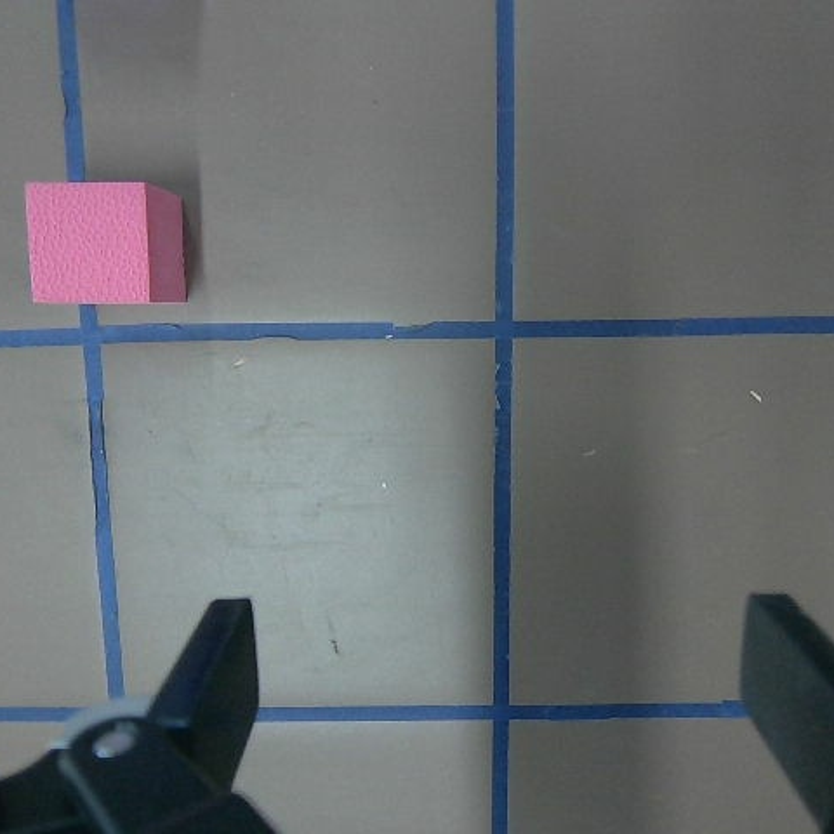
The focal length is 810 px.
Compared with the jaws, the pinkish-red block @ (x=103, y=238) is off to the left.
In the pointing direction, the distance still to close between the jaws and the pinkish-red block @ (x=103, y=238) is 26.3 centimetres.
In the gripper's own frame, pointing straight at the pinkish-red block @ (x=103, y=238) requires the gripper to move up.
